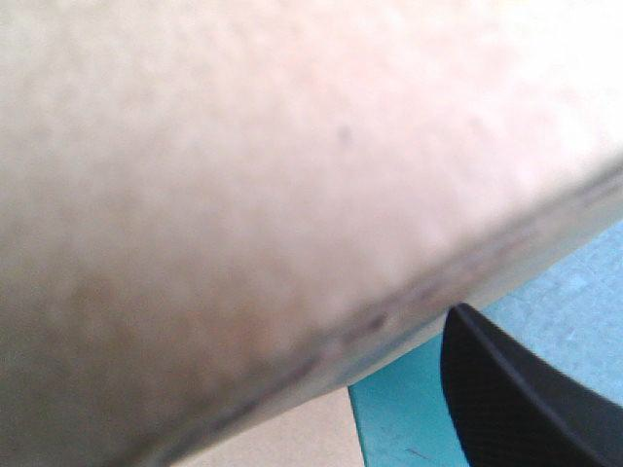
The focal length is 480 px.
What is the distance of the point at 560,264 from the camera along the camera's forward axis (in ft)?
0.689

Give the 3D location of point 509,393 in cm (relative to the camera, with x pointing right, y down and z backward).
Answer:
(3.5, 3.2, -8.5)

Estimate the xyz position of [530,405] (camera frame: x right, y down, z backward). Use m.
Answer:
(0.035, 0.031, -0.077)

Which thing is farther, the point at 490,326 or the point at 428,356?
the point at 428,356

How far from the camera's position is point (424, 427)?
20.5 centimetres

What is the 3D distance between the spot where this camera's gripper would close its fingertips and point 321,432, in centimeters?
11.1

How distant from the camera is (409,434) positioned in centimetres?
20.6

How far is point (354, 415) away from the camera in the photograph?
8.32 inches

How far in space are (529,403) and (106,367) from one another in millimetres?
70

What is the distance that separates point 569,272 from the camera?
20.8 centimetres

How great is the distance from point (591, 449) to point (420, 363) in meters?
0.152

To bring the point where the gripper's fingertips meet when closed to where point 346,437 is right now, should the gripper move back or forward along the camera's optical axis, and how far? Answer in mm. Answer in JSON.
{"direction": "forward", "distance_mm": 88}

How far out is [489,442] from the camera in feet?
0.308

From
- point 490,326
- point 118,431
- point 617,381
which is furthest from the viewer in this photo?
point 617,381

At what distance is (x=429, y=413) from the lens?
206mm

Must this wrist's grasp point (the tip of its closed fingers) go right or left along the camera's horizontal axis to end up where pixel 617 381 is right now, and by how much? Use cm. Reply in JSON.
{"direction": "right", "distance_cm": 12.2}

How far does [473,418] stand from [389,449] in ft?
0.395

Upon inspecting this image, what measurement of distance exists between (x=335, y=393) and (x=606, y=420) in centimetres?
15.5

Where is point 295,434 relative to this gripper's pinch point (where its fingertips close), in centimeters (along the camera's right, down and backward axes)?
(-0.8, 6.7, -9.2)

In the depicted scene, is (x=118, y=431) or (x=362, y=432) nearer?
(x=118, y=431)

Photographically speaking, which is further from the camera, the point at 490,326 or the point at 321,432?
the point at 321,432

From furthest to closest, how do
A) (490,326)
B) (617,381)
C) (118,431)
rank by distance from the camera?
1. (617,381)
2. (490,326)
3. (118,431)

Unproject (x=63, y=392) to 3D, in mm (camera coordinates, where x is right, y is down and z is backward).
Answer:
(-40, 30, -79)

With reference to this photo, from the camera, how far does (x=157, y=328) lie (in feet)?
0.274

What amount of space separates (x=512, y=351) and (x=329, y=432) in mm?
141

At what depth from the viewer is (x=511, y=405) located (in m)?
0.084

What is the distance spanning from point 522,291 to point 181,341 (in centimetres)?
17.1
